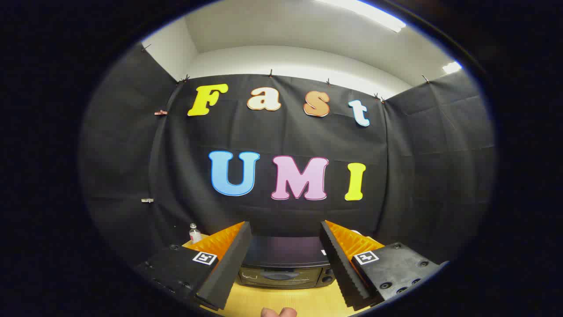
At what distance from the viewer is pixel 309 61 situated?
110.6cm

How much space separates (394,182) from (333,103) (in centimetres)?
89.7

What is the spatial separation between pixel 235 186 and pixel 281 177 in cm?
28.7

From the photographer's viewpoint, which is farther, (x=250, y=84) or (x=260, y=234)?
(x=250, y=84)

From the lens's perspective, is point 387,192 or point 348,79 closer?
point 387,192

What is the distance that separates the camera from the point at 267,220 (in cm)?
80.4

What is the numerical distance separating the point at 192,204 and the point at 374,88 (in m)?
2.081

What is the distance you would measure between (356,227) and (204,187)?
1104mm

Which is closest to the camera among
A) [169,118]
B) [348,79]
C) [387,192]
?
[169,118]

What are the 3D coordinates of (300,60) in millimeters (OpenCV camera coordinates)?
(145, -1208, 1089)

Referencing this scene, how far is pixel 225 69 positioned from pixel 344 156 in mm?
1349

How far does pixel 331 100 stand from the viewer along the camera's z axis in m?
1.014

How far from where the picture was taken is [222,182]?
0.799 metres

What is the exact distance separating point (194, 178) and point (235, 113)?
1.825ft

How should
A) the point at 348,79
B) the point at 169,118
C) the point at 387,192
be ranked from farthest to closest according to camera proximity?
the point at 348,79 > the point at 387,192 > the point at 169,118

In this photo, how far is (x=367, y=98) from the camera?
1097 mm

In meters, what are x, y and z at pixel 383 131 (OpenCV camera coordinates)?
(0.892, -0.343, 1.063)

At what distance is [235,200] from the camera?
2.610 ft

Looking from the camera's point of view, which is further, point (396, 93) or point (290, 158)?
point (396, 93)

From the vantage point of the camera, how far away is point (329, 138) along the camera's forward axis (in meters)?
0.952

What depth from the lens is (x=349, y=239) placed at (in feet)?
0.313

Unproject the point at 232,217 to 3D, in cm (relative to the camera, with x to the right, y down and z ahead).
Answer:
(-32.2, 36.6, 77.5)

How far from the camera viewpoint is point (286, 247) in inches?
16.56
